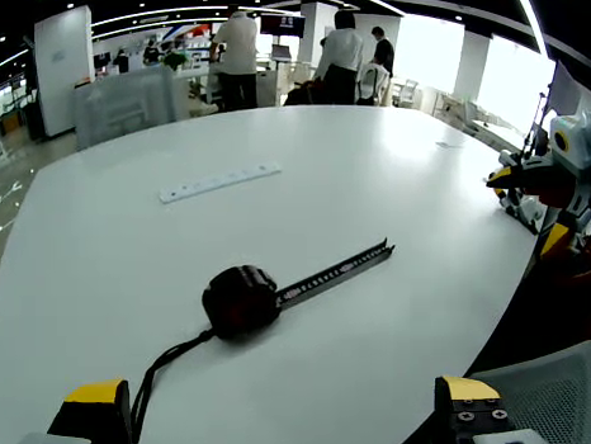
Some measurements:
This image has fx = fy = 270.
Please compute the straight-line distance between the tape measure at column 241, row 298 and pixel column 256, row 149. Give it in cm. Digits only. 55.0
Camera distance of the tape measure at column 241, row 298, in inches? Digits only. 10.8
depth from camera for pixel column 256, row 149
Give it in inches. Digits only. 29.1
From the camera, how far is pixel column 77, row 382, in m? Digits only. 0.207
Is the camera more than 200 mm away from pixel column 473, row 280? yes
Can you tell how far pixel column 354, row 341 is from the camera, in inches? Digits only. 12.1
